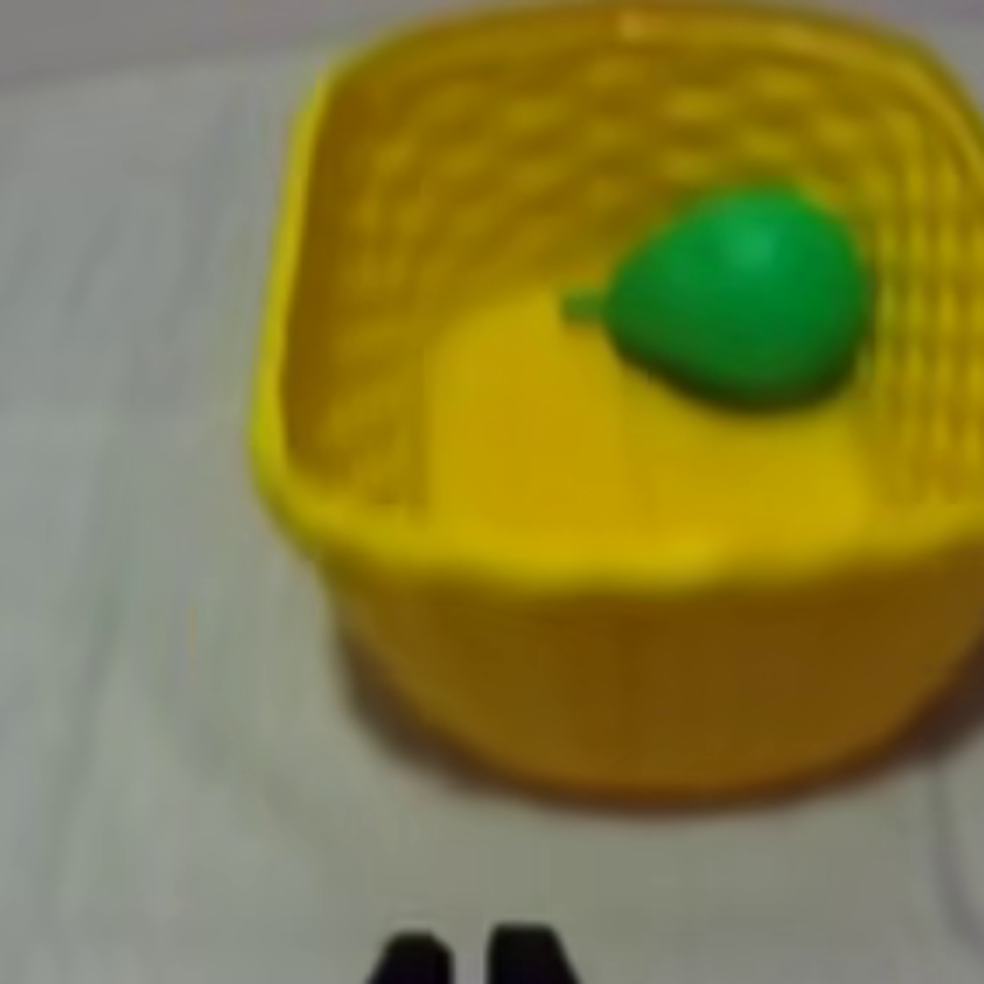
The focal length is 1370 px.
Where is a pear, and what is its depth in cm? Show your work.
Location: (733, 309)
Edges: (669, 222), (811, 400)
Span in the image = sqrt((811 - 669)^2 + (400 - 222)^2) = 228 px
Actual span: about 6.8 cm
Distance = focal length * actual span / span in the image = 1370 * 6.8 / 228 = 40.9 cm
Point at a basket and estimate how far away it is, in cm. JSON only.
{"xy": [649, 656], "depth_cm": 26.0}
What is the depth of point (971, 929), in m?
0.305
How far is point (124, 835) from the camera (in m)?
0.332
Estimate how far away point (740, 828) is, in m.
0.325
